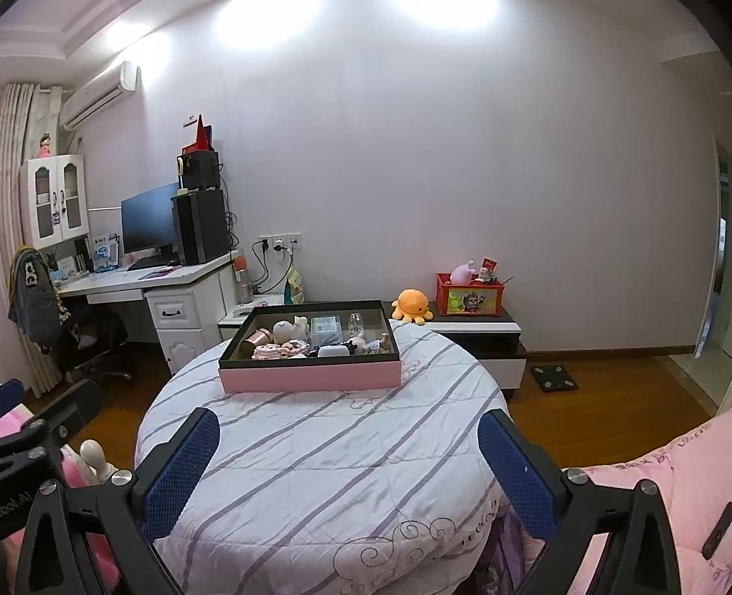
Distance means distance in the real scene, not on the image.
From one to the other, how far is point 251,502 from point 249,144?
1.708 m

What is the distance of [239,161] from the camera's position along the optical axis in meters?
1.512

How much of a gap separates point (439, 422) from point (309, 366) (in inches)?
7.83

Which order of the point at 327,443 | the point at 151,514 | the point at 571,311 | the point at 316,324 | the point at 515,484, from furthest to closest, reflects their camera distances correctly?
the point at 571,311, the point at 316,324, the point at 327,443, the point at 515,484, the point at 151,514

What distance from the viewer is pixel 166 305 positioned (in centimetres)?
121.6

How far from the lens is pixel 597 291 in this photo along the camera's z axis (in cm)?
158.4

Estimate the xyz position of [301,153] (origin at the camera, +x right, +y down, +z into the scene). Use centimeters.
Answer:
(-33.0, -76.9, 148.9)

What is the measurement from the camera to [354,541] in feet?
0.705

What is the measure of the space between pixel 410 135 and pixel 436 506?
62.39 inches

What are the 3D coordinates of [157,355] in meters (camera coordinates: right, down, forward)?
(-1.556, 0.408, 1.900)

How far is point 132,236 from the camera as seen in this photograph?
1.509m

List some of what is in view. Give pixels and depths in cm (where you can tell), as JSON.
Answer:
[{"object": "clear plastic case", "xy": [326, 326]}, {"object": "pink box", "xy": [310, 375], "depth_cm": 43.7}, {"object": "copper cup", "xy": [258, 338], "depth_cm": 52.5}, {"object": "striped cloth", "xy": [352, 452], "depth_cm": 32.6}, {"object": "small glass bottle", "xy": [356, 324]}, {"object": "round table", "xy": [302, 482], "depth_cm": 28.1}]

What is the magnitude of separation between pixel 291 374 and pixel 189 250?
123.0cm

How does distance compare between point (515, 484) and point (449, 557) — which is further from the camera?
point (449, 557)

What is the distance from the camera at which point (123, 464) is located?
934mm

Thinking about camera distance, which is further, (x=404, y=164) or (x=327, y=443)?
(x=404, y=164)

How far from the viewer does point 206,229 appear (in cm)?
135.9

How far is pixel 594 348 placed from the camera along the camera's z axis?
169.2cm
